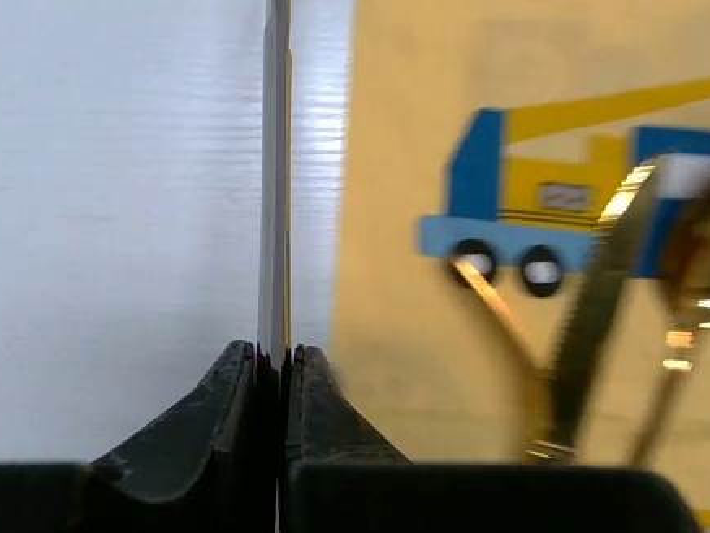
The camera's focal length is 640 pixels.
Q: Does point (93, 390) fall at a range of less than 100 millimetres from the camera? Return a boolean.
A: False
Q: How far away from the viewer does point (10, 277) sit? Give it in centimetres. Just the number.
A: 21.7
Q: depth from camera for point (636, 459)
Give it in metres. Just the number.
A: 0.229
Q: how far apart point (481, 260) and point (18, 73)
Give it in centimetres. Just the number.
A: 17.3
